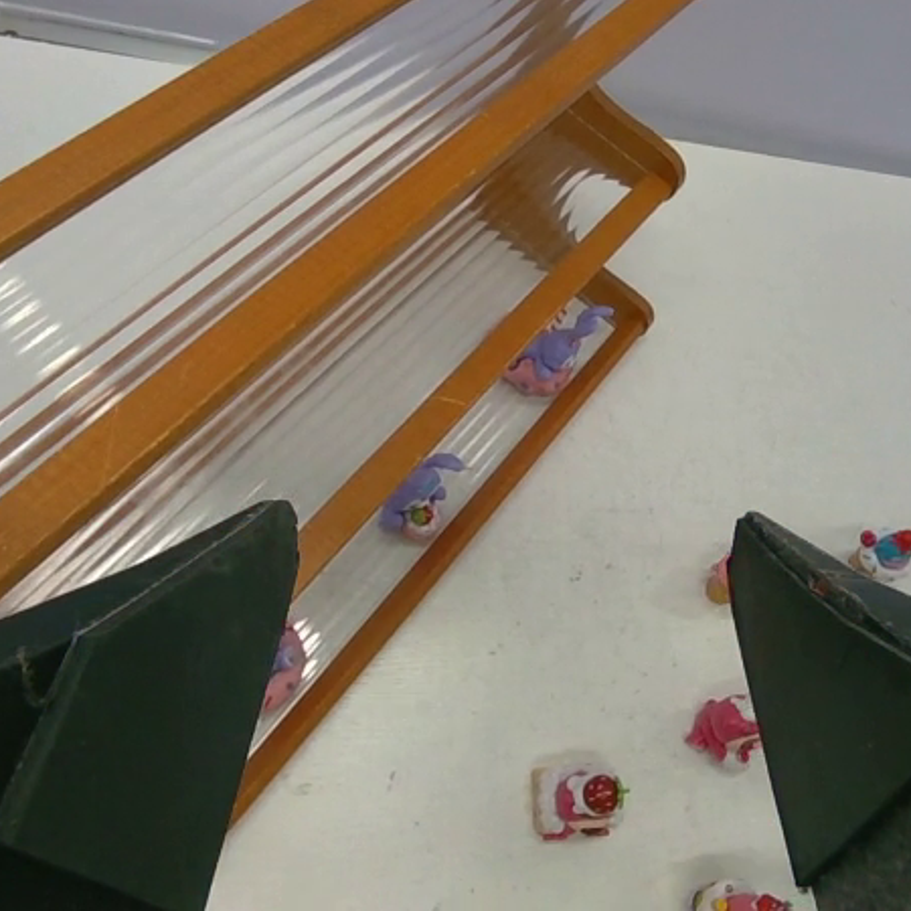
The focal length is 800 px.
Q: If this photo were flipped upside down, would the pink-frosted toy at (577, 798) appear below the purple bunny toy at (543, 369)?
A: No.
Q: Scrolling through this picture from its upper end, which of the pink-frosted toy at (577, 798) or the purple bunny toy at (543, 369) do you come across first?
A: The purple bunny toy.
